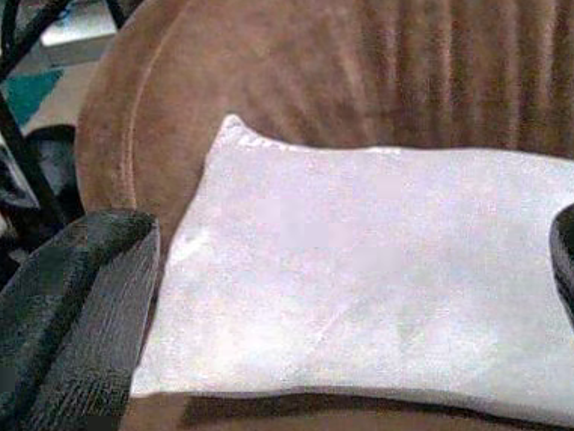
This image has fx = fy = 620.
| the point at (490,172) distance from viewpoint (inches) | 20.3 |
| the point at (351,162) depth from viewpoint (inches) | 21.1 |
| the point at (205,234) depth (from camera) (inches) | 19.7 |
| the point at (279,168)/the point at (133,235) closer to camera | point at (133,235) |
